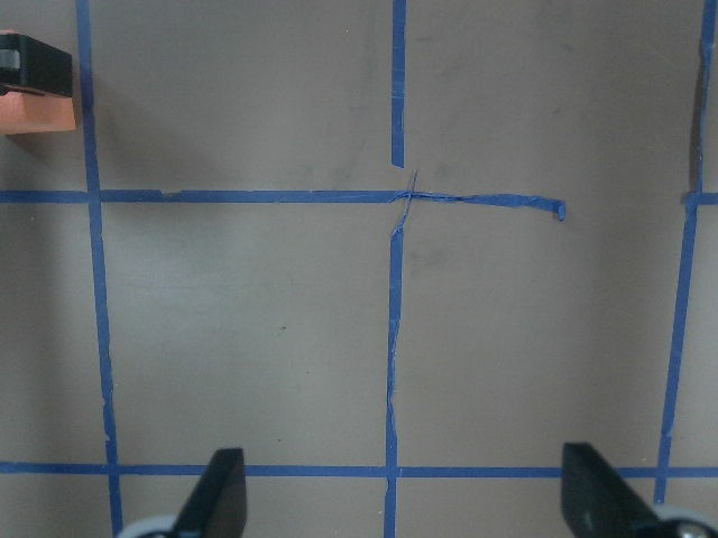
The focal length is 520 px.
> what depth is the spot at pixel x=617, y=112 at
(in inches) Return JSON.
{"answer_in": 16.1}
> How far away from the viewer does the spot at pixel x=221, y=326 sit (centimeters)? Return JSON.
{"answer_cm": 43.9}
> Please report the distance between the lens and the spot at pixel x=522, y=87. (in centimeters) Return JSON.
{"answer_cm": 40.5}
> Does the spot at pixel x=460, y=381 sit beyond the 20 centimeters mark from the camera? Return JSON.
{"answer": true}
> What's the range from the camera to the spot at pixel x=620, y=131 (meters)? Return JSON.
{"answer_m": 0.411}
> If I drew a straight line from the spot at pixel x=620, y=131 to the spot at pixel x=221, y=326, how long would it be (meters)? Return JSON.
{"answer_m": 0.359}
